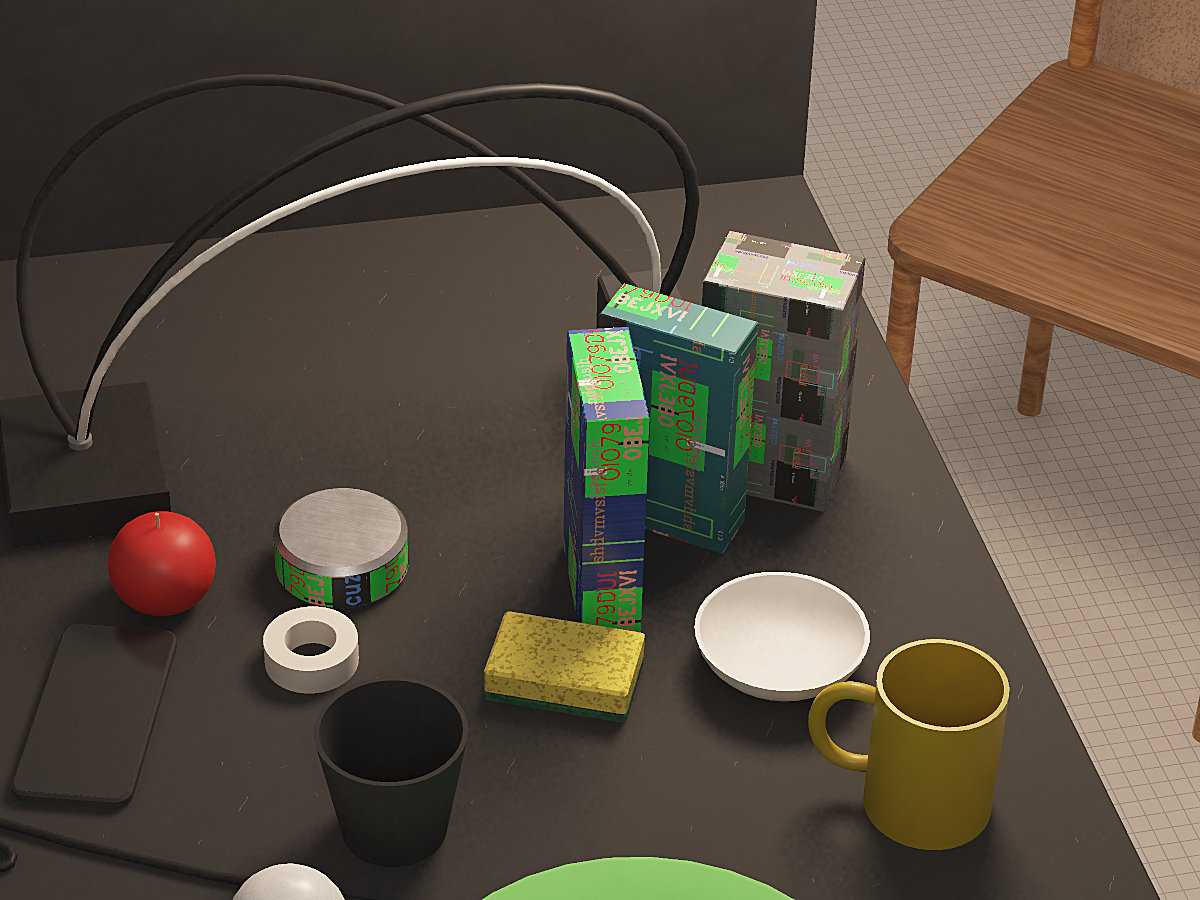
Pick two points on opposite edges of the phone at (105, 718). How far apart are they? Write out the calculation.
True size ≈ 7.3 cm
Edge pixels: (40, 700), (151, 732)
Size in pixels = √((151 - 40)² + (732 - 700)²) = 116 px
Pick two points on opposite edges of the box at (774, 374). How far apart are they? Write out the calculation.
True size ≈ 17.6 cm
Edge pixels: (762, 498), (787, 242)
Size in pixels = √((787 - 762)² + (498 - 242)²) = 257 px
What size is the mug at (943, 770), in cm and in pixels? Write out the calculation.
True size ≈ 11.8 cm
Edge pixels: (883, 661), (978, 834)
Size in pixels = √((978 - 883)² + (834 - 661)²) = 197 px
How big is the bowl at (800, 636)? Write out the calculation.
True size ≈ 10.6 cm
Edge pixels: (696, 636), (869, 636)
Size in pixels = 869 - 696 = 173 px
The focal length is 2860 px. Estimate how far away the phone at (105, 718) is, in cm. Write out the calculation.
Distance from the camera = focal length × true size / size in pixels = 2860 × 7.3 / 116 = 180.0 cm
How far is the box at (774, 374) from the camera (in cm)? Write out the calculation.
Distance from the camera = focal length × true size / size in pixels = 2860 × 17.6 / 257 = 195.9 cm
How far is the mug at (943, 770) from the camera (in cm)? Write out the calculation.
Distance from the camera = focal length × true size / size in pixels = 2860 × 11.8 / 197 = 171.3 cm
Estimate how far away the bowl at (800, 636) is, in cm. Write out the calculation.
Distance from the camera = focal length × true size / size in pixels = 2860 × 10.6 / 173 = 175.2 cm
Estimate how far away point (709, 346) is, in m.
1.750
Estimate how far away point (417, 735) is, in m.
1.652
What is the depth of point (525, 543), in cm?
185.2
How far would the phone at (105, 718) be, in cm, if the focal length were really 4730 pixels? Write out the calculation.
Distance from the camera = focal length × true size / size in pixels = 4730 × 7.3 / 116 = 297.7 cm
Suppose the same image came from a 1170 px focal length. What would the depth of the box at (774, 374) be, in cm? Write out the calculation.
Distance from the camera = focal length × true size / size in pixels = 1170 × 17.6 / 257 = 80.1 cm
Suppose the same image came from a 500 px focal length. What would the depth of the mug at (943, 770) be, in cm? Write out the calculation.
Distance from the camera = focal length × true size / size in pixels = 500 × 11.8 / 197 = 29.9 cm
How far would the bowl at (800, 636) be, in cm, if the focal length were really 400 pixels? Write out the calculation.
Distance from the camera = focal length × true size / size in pixels = 400 × 10.6 / 173 = 24.5 cm
